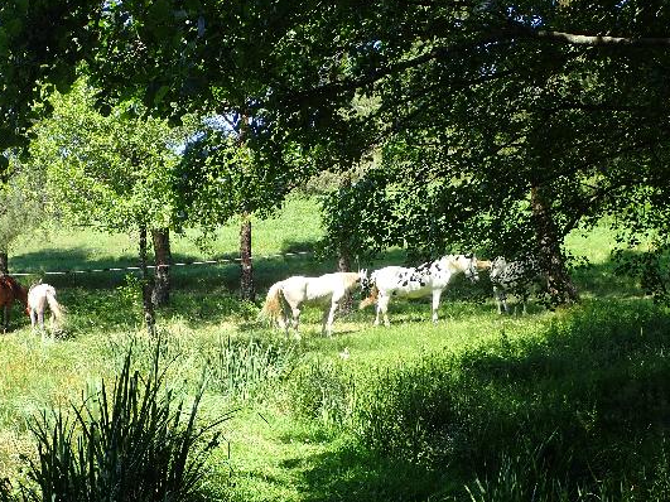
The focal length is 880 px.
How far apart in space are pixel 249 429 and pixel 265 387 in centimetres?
170

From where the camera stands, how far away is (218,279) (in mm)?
28878

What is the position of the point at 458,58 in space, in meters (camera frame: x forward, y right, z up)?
(7.83, 1.06, 1.66)

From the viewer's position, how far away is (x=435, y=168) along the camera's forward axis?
9.20m

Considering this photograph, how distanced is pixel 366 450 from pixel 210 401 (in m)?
2.85

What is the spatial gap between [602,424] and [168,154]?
13.5 meters

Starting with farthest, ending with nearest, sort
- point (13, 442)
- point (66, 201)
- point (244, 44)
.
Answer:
point (66, 201), point (13, 442), point (244, 44)

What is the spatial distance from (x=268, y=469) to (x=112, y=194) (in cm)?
1232

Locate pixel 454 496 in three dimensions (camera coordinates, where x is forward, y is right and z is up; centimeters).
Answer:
(714, 98, -201)

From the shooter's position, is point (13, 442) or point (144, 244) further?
point (144, 244)

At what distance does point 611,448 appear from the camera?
7902mm

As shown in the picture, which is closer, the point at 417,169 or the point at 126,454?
the point at 126,454

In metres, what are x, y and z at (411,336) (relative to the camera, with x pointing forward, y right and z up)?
(16.67, 1.45, -1.62)

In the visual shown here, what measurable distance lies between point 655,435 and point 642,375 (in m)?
2.23

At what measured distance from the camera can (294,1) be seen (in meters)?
5.56

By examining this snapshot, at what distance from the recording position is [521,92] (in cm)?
904

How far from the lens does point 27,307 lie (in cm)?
2407

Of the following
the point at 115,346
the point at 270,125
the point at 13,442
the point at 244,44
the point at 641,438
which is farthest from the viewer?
the point at 115,346

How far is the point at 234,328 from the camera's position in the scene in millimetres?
19826

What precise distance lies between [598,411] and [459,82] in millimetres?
3973

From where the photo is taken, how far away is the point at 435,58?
786cm

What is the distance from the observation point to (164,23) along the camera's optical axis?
490 cm
